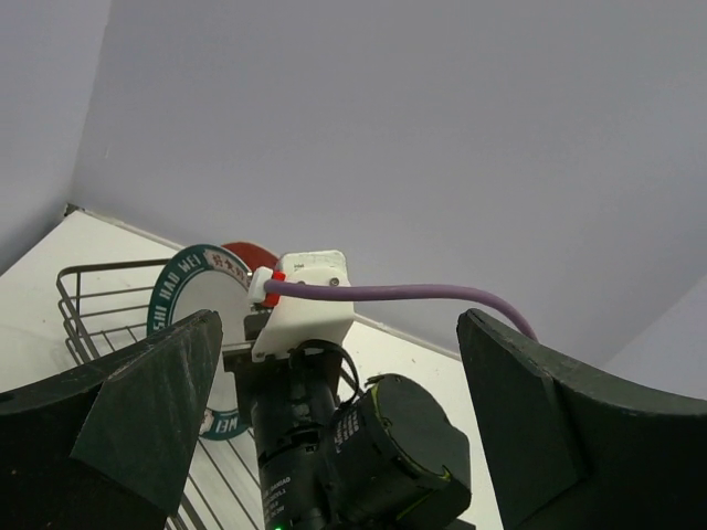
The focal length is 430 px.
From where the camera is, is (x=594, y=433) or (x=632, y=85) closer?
(x=594, y=433)

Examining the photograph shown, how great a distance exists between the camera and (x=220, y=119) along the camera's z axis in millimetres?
673

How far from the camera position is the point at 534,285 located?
0.896 m

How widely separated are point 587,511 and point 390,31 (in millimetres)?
673

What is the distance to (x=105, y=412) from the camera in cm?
8.1

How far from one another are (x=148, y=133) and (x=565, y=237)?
30.20 inches

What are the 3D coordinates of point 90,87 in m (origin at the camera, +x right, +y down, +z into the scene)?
(-0.389, -0.268, 0.624)

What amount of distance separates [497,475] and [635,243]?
35.90 inches

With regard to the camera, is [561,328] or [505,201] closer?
[505,201]

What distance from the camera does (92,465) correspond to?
77 millimetres

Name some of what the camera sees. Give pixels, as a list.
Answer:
- rack wires [90,308]

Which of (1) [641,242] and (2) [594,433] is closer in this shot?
(2) [594,433]

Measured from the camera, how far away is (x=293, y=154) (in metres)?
0.711

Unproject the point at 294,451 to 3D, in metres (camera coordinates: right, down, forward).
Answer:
(-0.036, 0.104, 0.249)

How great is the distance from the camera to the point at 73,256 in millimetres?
614

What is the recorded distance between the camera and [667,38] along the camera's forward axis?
2.143 ft

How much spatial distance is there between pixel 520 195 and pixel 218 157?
53.3 centimetres

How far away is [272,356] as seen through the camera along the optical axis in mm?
276
